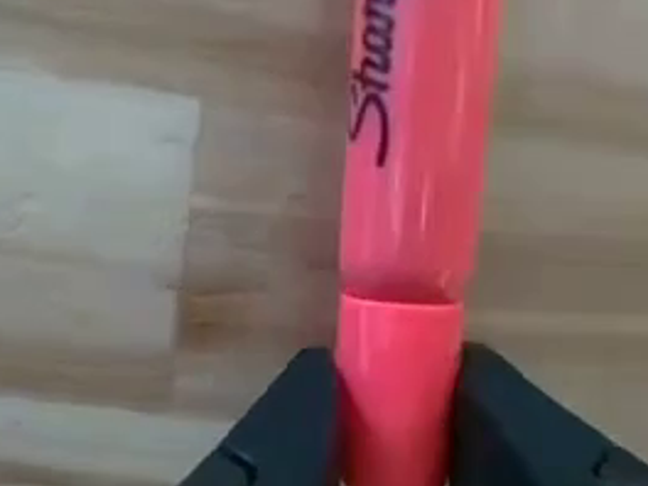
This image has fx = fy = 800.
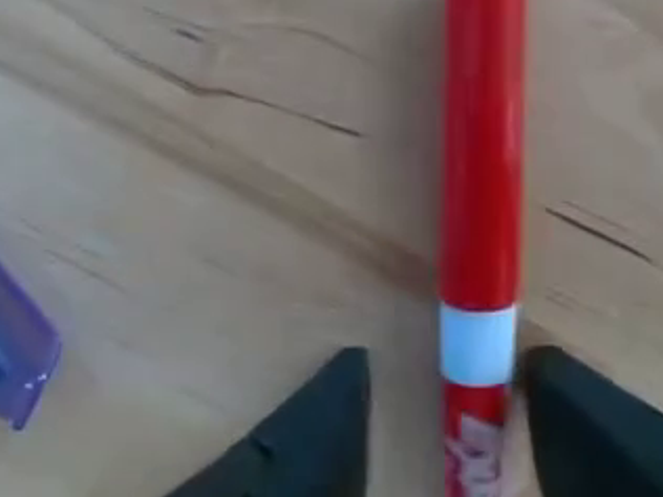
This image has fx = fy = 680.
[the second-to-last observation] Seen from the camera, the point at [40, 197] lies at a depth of 10.1 cm.
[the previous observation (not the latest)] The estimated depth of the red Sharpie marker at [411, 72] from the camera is 8.6 cm.
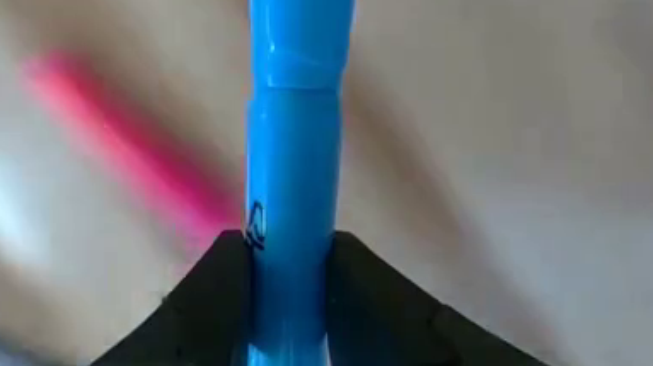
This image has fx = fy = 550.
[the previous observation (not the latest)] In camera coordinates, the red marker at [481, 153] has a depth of 7.0 cm.
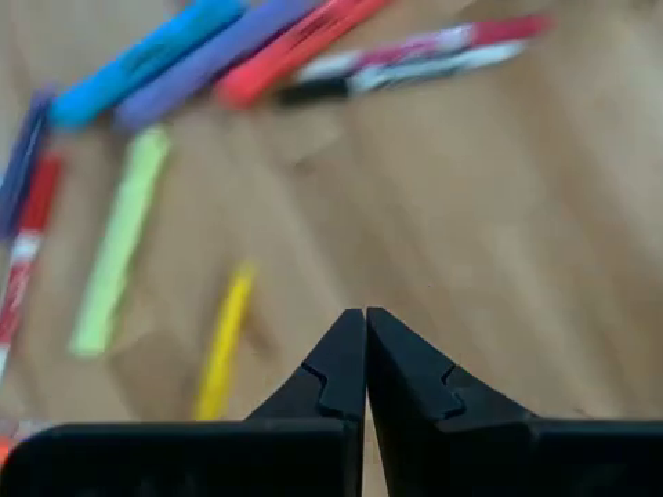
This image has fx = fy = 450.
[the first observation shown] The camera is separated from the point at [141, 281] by 10.4 cm.
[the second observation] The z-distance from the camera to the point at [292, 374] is 8.7 cm.
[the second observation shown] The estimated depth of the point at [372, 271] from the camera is 8.2 cm.
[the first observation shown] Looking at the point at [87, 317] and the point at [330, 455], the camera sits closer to the point at [330, 455].
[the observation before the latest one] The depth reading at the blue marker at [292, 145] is 9.1 cm.
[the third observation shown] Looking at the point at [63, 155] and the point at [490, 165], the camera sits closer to the point at [490, 165].
